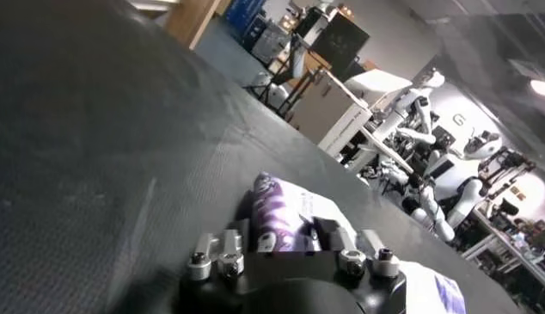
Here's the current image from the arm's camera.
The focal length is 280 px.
Where along the depth axis is the spot at <169, 299>, counting from the camera? Round it.
Answer:
about 15 centimetres
Figure out whether the spot at <9, 218> or the spot at <350, 179> is nearer the camera.
Answer:
the spot at <9, 218>
the depth at the spot at <57, 144>? Round it.
Answer:
about 18 centimetres
What's the range from the camera to the spot at <509, 113>? Round it.
Answer:
about 615 centimetres
Estimate, in the real 3D scene, the distance from the spot at <326, 51> to the spot at <505, 83>. Round it.
Answer:
about 638 centimetres
How far is the spot at <505, 83> from me, looking through this camera? Round it.
Answer:
about 623 centimetres
Would you say the spot at <326, 51> sits under 400 centimetres away from the camera?
Answer:
yes
